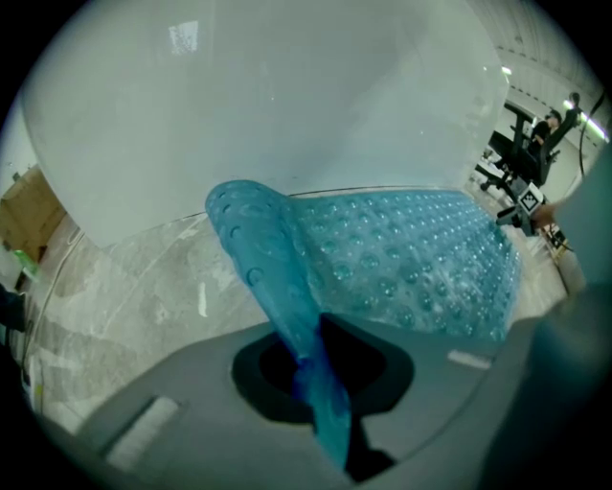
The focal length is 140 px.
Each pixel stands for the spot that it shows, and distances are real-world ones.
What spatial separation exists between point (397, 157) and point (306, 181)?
0.23 metres

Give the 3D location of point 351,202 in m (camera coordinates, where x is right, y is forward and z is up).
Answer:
(0.087, 0.268, 0.083)

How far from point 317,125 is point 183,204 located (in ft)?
0.87

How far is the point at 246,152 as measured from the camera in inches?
7.59

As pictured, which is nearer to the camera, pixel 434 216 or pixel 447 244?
pixel 447 244

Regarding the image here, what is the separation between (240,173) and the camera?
0.21 metres

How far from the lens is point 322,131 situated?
200 mm

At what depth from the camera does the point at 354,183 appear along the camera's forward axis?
0.30 metres

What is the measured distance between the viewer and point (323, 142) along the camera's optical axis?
215mm

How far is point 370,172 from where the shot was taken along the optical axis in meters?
0.29

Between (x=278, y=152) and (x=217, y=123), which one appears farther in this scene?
(x=278, y=152)

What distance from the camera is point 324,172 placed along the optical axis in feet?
0.85

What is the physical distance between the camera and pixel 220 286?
0.553ft

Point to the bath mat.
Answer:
[410, 258]

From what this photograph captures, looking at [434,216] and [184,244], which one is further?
[434,216]

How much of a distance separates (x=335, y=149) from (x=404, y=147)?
185 millimetres

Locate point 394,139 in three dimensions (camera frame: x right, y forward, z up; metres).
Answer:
(0.185, 0.237, 0.226)

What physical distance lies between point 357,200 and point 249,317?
272 millimetres
